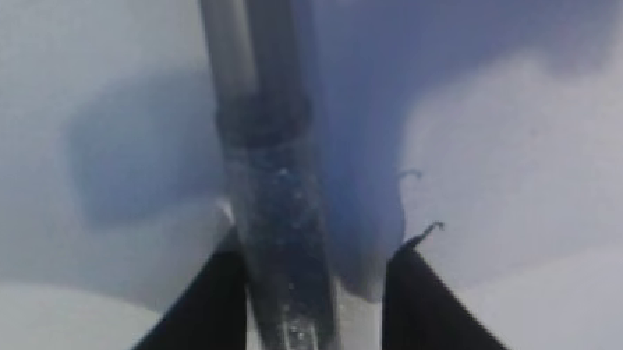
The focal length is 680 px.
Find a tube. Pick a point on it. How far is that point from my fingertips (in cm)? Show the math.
Where the fingertips would meet: at (313, 300), depth ≈ 12.0 cm
Tube: at (283, 269), depth ≈ 10.7 cm
Ahead = object depth - fingertip depth = 10.7 - 12.0 = -1.3 cm
Right of the fingertips ≈ -0.5 cm
Down from the fingertips ≈ -0.8 cm
Distance = √(ahead² + right² + down²) = √((-1.3)² + (-0.5)² + (-0.8)²) = 1.6 cm
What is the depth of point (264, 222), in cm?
10.3
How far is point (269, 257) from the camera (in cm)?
10.6
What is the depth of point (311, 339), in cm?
11.4
